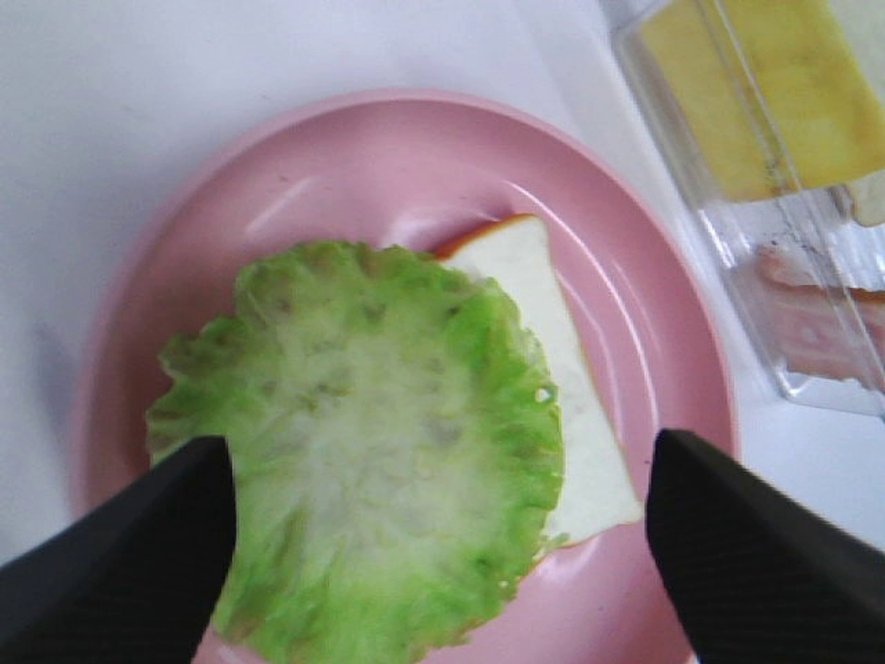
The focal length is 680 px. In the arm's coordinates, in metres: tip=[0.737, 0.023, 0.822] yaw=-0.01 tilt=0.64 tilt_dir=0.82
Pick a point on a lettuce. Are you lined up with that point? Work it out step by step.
Lettuce: at (368, 471)
Where the gripper would land, going straight down: (324, 442)
Error right in the image ~ 0.013 m
Error up in the image ~ -0.009 m
Image right, in the arm's axes = (cos(yaw), sin(yaw)) = (cos(-0.01), sin(-0.01)) = (1.000, -0.010)
Image up, in the arm's axes = (-sin(yaw), cos(yaw)) = (0.010, 1.000)
Move = error right * image right + error up * image up = 0.013 * (1.000, -0.010) + (-0.009) * (0.010, 1.000) = (0.013, -0.009) m
Target = tip + move = (0.737, 0.023) + (0.013, -0.009) = (0.750, 0.014) m
Distance to move = sqrt(0.013**2 + (-0.009)**2) = 0.016 m
Lined up (within 0.02 m)? 0.016 < 0.02, so yes
